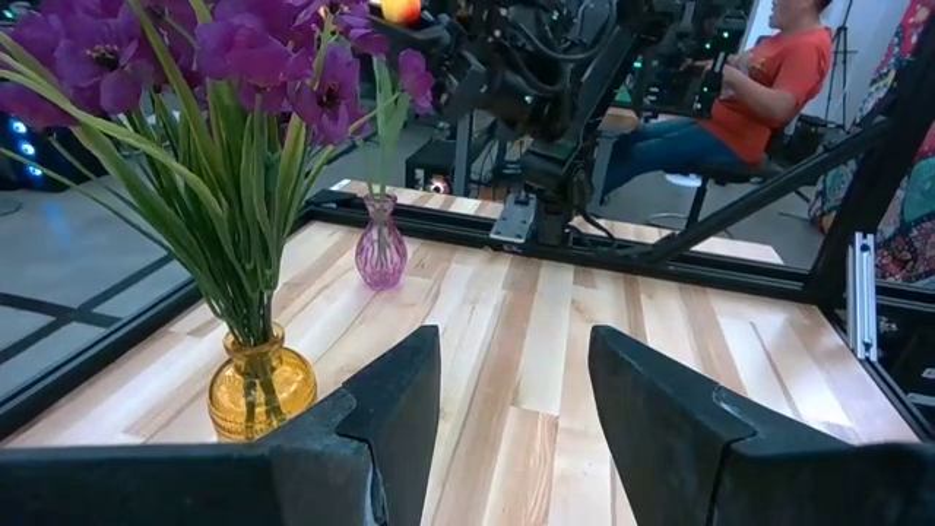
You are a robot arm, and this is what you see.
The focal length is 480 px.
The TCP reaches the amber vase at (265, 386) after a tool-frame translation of 0.137 m left, 0.110 m down and 0.148 m forward.
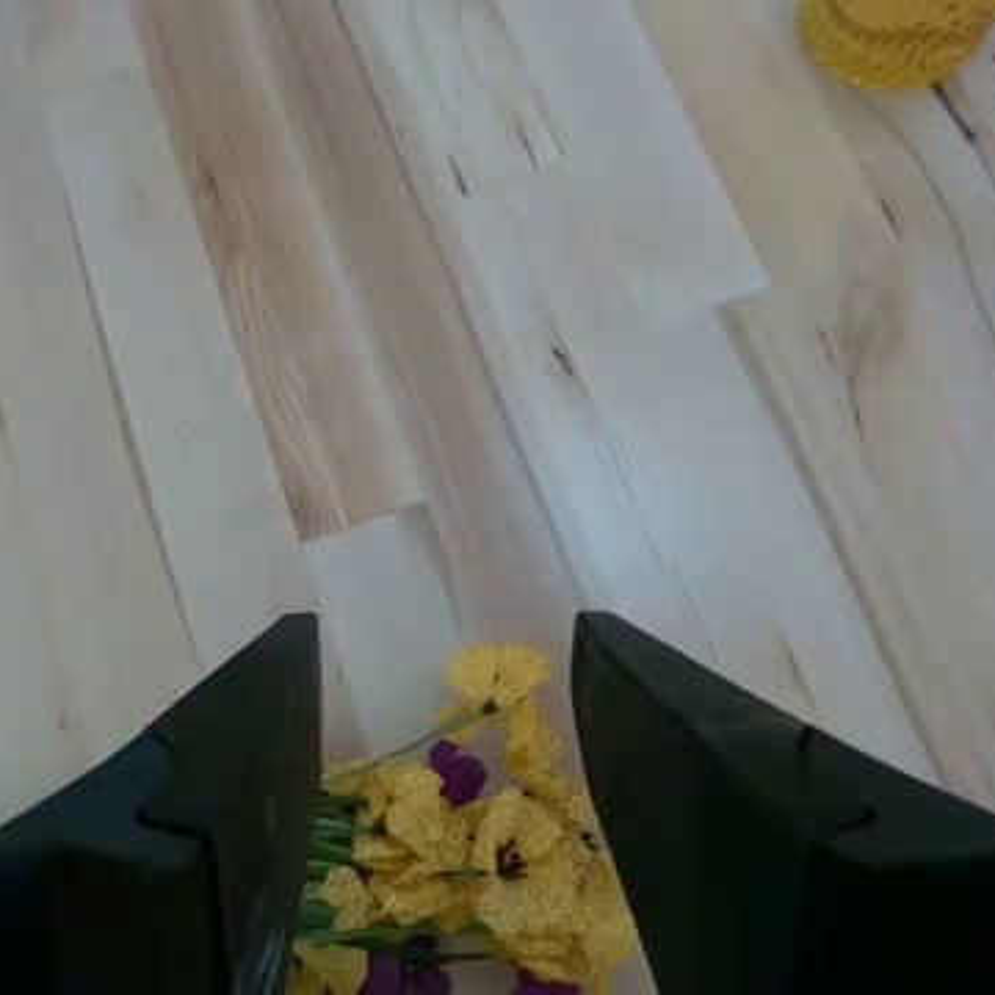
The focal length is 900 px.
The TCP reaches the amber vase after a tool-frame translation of 0.159 m right, 0.093 m up and 0.224 m forward.
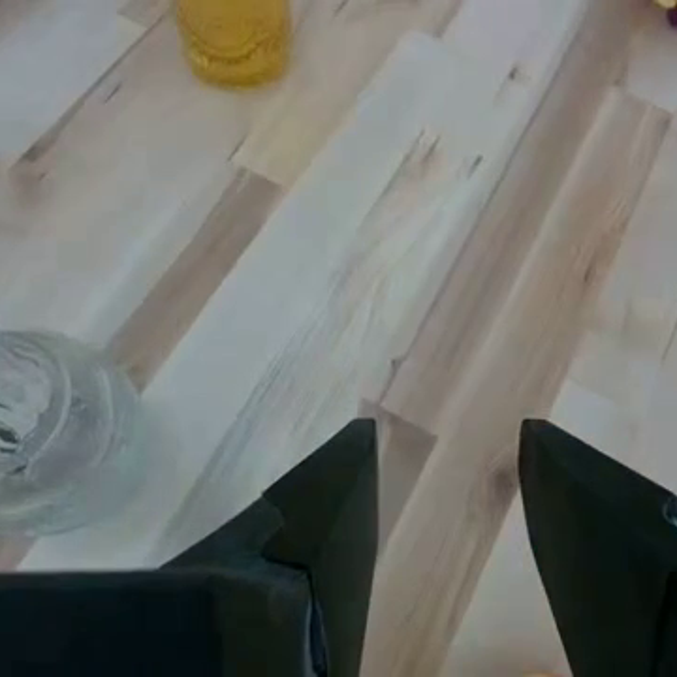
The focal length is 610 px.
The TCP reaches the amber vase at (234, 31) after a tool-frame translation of 0.096 m left, 0.102 m up and 0.264 m forward.
